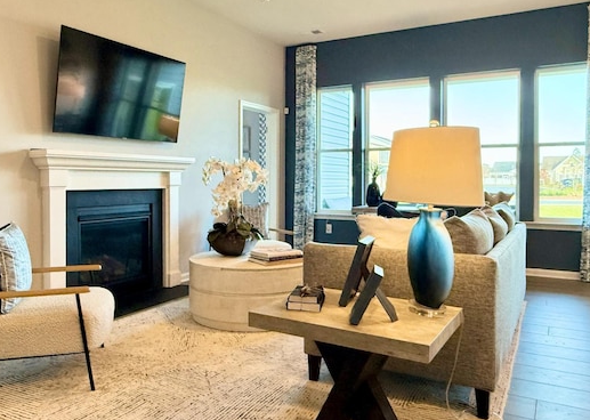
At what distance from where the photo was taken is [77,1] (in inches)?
147

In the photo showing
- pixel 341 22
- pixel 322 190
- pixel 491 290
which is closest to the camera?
pixel 491 290

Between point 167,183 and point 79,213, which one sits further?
point 167,183

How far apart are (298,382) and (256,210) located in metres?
2.83

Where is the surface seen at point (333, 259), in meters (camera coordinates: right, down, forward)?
(0.20, 0.26, 2.46)

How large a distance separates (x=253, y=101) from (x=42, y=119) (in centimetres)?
298

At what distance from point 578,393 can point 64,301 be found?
2.71 metres

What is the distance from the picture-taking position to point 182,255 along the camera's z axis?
4945 millimetres

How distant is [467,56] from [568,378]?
4203 millimetres

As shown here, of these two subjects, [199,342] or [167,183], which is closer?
[199,342]

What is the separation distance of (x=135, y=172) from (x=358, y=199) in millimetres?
3213

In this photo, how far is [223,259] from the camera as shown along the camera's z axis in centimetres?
354

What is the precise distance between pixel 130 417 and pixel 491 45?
545 cm

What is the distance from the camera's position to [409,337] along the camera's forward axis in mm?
1606

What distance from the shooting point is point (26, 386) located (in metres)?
2.35

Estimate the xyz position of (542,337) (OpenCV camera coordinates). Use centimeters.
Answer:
(171, 88, 328)

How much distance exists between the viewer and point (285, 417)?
2.09 meters

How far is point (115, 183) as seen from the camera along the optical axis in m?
4.06

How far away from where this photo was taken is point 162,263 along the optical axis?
468cm

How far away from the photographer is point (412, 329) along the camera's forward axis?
5.55 ft

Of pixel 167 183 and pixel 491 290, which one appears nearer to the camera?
pixel 491 290

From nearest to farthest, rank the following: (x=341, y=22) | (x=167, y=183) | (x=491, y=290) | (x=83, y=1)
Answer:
(x=491, y=290) → (x=83, y=1) → (x=167, y=183) → (x=341, y=22)

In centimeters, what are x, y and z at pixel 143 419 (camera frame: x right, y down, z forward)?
(-67, 92, 205)
